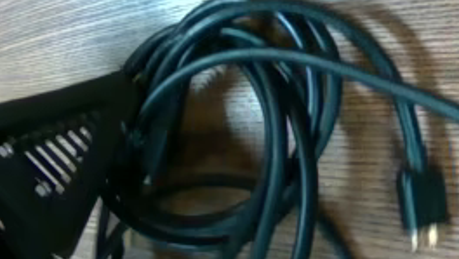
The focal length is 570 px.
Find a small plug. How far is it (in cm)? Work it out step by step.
Position in the image: (421, 185)
Endpoints: (400, 210), (446, 204)
Apparent size = √((446 - 400)² + (210 - 204)²) = 46 px
Actual size ≈ 1.5 cm
Depth = focal length × actual size / apparent size = 570 × 1.5 / 46 = 18.6 cm
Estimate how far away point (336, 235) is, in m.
0.212
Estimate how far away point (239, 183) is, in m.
0.233
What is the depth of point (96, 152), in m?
0.225
